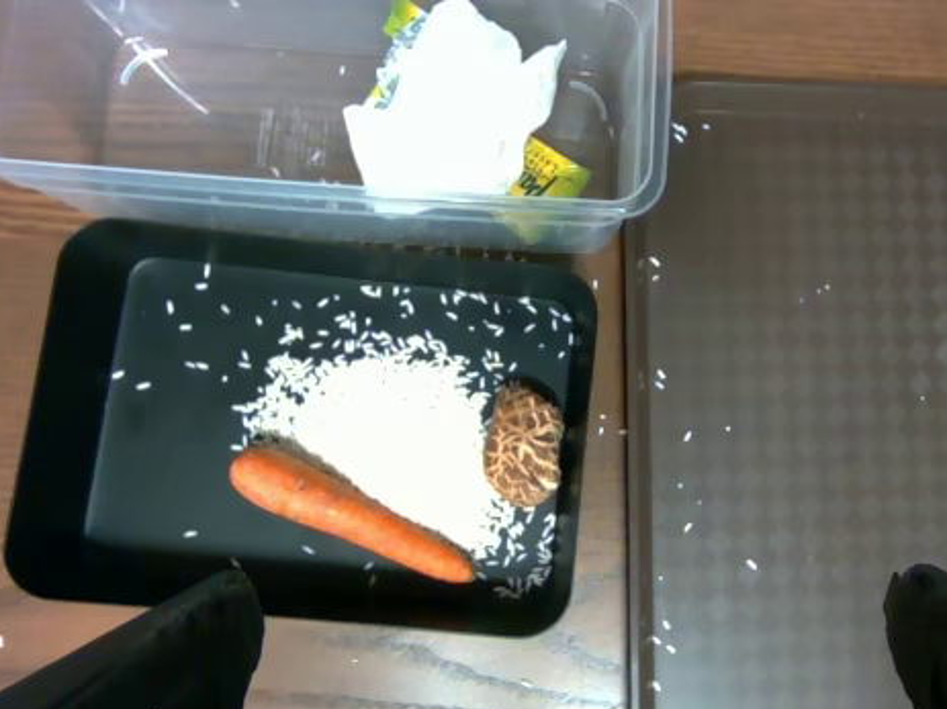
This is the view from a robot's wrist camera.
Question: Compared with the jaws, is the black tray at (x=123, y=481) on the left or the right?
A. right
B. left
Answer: B

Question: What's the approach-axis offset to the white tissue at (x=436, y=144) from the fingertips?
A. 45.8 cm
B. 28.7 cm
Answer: B

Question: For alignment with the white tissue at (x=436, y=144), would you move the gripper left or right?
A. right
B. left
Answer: B

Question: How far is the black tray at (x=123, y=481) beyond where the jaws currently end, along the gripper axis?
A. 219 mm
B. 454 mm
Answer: A

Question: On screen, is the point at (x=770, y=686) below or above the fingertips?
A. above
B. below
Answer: B

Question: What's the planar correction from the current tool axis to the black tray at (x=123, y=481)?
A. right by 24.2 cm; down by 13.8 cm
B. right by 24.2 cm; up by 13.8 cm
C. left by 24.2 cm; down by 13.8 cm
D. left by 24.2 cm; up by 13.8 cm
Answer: C

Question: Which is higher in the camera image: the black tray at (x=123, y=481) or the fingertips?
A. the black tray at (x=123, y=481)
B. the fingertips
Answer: A

